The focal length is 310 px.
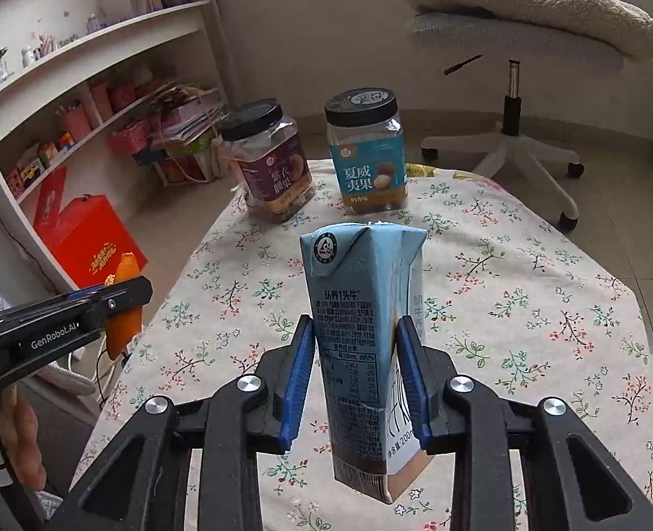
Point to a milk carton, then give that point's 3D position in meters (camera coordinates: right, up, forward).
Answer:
(368,323), at (0.014, -0.019, 0.102)

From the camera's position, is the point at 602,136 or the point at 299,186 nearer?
the point at 299,186

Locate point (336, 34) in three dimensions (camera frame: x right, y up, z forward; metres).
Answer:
(0.014, 0.887, 0.966)

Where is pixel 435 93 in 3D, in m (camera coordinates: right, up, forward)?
(0.419, 0.681, 1.045)

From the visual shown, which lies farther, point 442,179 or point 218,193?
point 218,193

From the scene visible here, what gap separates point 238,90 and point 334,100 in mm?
1021

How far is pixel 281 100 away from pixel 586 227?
1.271 m

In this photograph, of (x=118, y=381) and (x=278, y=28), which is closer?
(x=118, y=381)

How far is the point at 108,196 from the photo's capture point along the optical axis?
1110mm

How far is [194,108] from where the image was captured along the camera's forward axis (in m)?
1.044

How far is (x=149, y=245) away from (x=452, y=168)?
110.4 cm

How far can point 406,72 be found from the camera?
101.9 cm

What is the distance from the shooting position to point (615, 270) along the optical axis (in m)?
0.524

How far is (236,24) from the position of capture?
99.0 centimetres

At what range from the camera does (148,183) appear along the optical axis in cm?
130.1

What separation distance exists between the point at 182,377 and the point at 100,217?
715 millimetres

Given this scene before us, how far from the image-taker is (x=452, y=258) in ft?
1.140

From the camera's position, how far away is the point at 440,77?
988mm
